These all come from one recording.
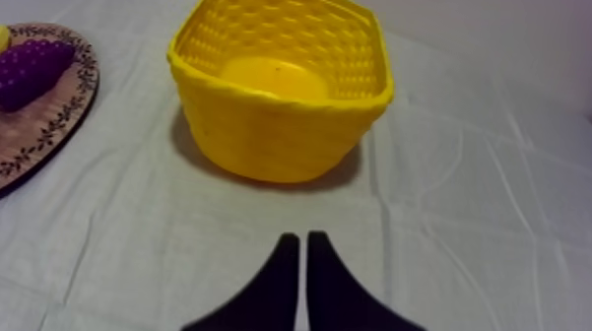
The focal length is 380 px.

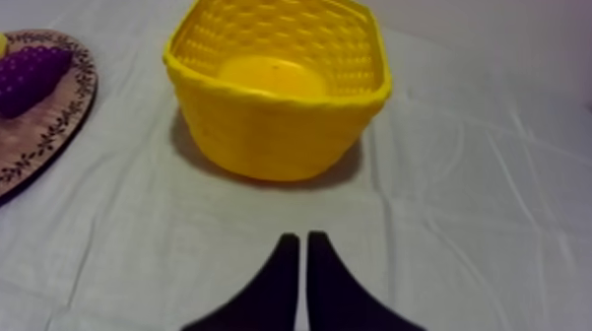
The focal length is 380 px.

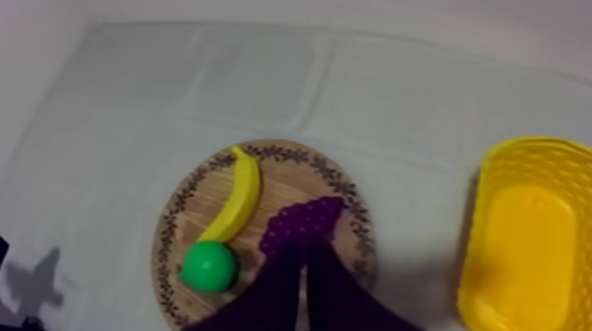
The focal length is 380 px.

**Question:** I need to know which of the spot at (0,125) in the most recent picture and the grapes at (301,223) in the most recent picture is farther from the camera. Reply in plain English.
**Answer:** The spot at (0,125) in the most recent picture, by depth.

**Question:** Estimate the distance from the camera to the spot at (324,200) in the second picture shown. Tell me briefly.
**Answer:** Depth: 33.7 centimetres.

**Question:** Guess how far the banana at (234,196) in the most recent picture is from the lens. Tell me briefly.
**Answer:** Roughly 48.3 centimetres from the viewpoint.

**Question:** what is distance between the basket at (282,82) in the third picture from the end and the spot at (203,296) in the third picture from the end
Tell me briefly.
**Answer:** Best guess: 26.8 centimetres.

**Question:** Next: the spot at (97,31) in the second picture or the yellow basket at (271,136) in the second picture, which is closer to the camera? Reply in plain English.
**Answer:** Going with the yellow basket at (271,136) in the second picture.

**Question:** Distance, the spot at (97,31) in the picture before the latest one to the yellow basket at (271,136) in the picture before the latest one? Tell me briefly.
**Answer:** Around 34.4 centimetres, point to point.

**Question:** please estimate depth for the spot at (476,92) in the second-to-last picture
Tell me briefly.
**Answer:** 53.8 centimetres from the camera.

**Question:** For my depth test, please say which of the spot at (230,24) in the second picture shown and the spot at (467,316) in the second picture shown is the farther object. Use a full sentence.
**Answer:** The spot at (230,24) in the second picture shown is further away.

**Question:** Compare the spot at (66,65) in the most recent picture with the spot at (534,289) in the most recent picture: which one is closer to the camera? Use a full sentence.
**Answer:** The closer one is the spot at (534,289) in the most recent picture.

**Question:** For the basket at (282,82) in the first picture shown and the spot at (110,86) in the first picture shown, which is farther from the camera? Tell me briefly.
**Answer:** Probably the basket at (282,82) in the first picture shown.

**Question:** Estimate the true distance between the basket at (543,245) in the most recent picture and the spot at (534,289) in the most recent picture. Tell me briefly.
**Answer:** That's roughly 5.5 centimetres.

